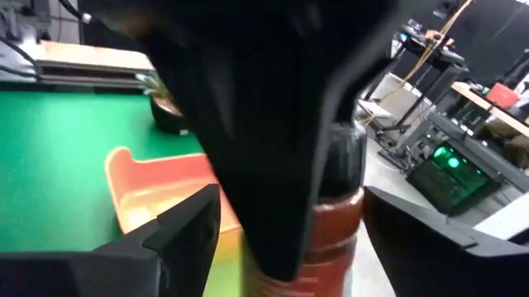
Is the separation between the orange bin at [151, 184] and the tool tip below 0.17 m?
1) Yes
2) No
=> 2
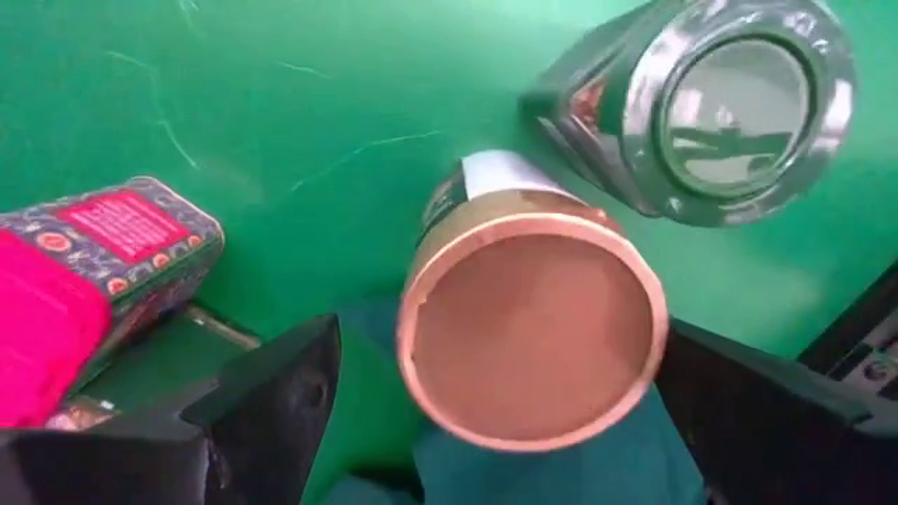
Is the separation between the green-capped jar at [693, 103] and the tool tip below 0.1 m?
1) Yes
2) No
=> 1
